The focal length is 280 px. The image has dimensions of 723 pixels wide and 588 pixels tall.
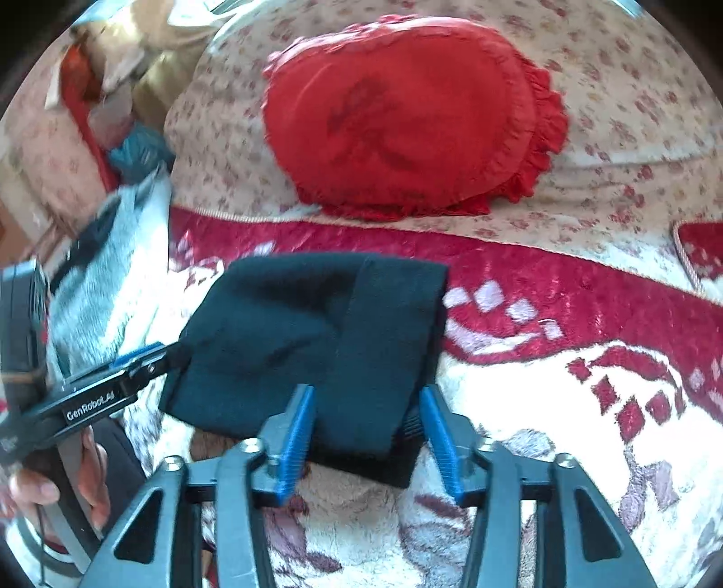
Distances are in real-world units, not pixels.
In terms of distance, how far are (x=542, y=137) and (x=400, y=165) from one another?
0.188 metres

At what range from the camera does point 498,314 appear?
0.191 m

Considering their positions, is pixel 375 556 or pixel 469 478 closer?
pixel 469 478

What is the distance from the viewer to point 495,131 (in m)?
0.236

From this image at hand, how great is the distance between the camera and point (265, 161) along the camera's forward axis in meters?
0.477

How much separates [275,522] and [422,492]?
10.9 cm

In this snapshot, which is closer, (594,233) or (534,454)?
(534,454)

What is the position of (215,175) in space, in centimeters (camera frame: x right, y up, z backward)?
(-36.3, 35.6, -54.5)

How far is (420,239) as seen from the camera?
0.887ft

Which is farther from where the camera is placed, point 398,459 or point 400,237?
point 400,237

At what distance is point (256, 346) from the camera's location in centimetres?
17.6

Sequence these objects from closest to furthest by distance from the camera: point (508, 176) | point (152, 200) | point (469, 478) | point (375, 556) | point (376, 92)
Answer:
point (469, 478), point (375, 556), point (376, 92), point (508, 176), point (152, 200)

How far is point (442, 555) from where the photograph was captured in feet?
0.378

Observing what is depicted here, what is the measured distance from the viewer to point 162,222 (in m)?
0.432

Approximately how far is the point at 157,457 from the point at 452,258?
37.1 centimetres

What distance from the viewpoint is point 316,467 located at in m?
0.170

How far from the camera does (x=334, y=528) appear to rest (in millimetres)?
144

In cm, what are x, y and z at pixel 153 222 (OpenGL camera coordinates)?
(-42.7, 20.0, -42.2)

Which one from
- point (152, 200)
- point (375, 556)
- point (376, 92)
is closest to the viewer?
point (375, 556)

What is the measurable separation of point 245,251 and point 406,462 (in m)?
0.336

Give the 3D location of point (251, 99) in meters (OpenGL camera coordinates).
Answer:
(-0.260, 0.512, -0.453)

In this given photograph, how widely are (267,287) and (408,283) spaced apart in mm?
103

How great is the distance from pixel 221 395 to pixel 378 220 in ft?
0.967
